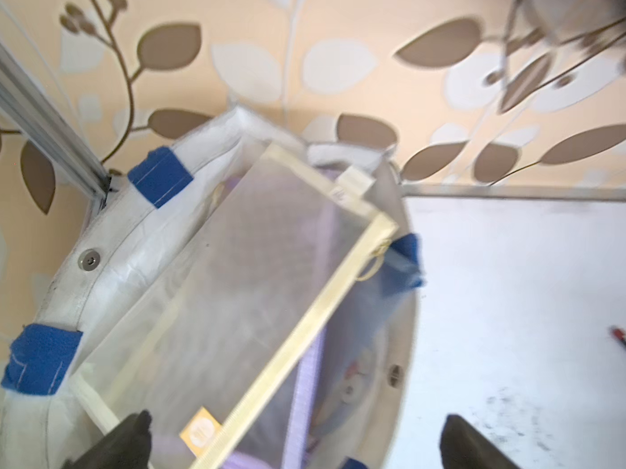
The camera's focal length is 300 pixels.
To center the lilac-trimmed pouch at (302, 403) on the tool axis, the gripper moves 0.4 cm right and 7.6 cm down.
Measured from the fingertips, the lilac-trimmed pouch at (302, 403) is 10.5 cm away.
